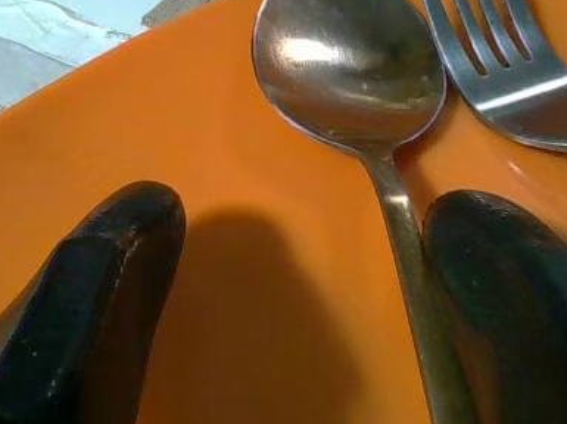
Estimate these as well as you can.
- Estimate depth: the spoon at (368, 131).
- 12.0 centimetres.
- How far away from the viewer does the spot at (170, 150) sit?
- 11.9 centimetres.
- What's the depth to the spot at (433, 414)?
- 8.7 centimetres.
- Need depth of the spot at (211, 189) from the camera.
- 11.4 centimetres.
